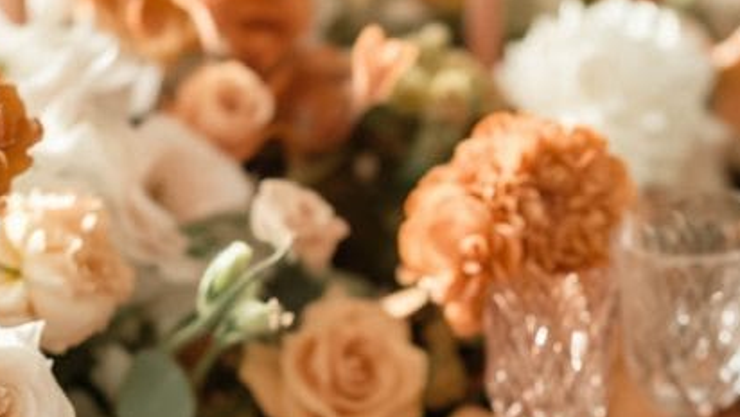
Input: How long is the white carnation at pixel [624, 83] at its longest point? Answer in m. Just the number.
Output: 0.10
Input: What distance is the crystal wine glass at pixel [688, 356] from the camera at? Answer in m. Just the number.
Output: 1.40
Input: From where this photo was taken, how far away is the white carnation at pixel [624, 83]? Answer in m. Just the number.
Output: 1.54
